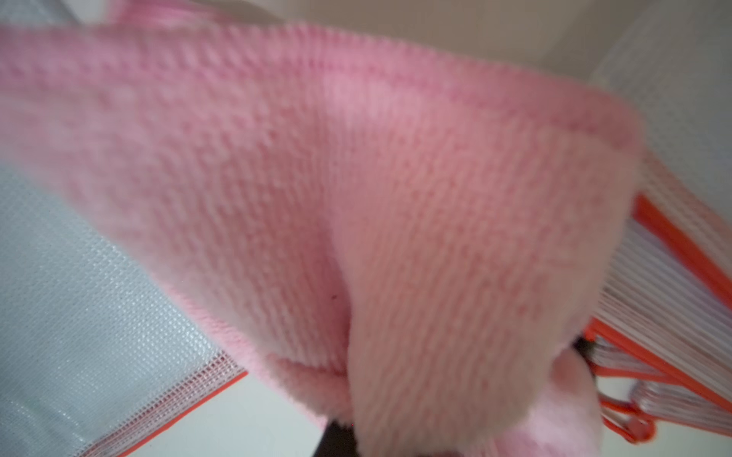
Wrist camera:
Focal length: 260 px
Query: How far back from the lens is pixel <145, 380>? Roughly is fine.
Result: Approximately 141mm.
Query: Measure how far pixel <120, 327> and pixel <136, 312> are from each other. Roughly is fine.
Result: Just about 12mm.
Query: Estimate how far from the lens pixel <77, 271> is. Roughly is fine.
Result: 119mm from the camera.
Query: Guess how far pixel <122, 411> is from the lens. Roughly is fine.
Result: Looks like 146mm.
Query: the depth at pixel <120, 327>? Roughly is fine.
Result: Close to 130mm.
